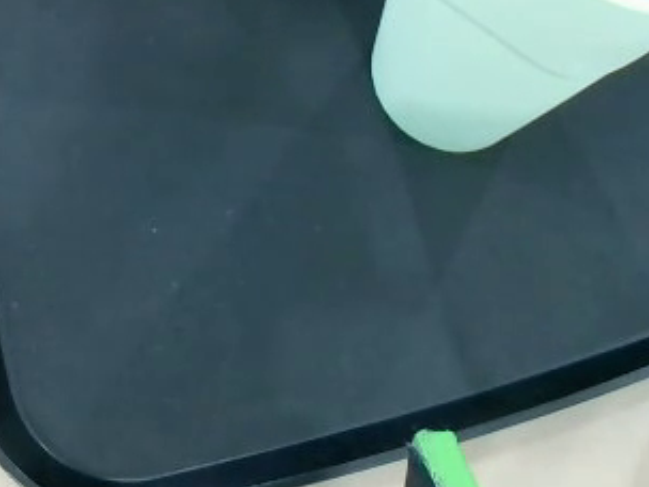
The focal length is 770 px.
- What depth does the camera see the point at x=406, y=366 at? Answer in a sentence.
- The distance from the camera to the point at x=406, y=366 is 292 mm.
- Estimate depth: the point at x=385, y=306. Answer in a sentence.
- The photo places the point at x=385, y=306 at a depth of 295 mm.
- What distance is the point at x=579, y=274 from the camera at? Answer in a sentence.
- The camera is separated from the point at x=579, y=274 by 306 mm.
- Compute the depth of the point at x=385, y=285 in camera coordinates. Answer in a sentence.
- The scene depth at the point at x=385, y=285 is 296 mm.
